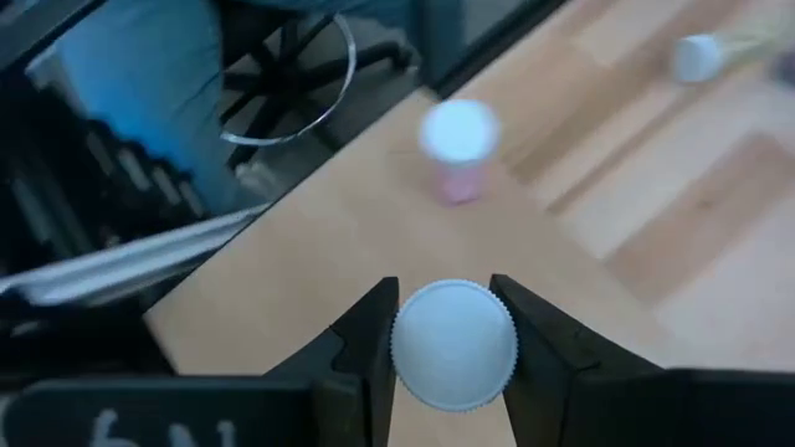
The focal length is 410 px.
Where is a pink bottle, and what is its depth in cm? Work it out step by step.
Position in the image: (460, 130)
Opposite edges: (425, 152), (491, 152)
Span in the image = 491 − 425 = 66 px
Actual span ≈ 2.4 cm
Depth = focal length × actual span ÷ span in the image = 410 × 2.4 ÷ 66 = 14.9 cm
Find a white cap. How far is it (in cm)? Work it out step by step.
Position in the image: (454, 333)
Opposite edges: (454, 279), (454, 411)
Span in the image = 411 − 279 = 132 px
Actual span ≈ 2.6 cm
Depth = focal length × actual span ÷ span in the image = 410 × 2.6 ÷ 132 = 8.1 cm
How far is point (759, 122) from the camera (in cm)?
24.1
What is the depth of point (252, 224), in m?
0.217
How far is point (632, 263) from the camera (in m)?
0.231
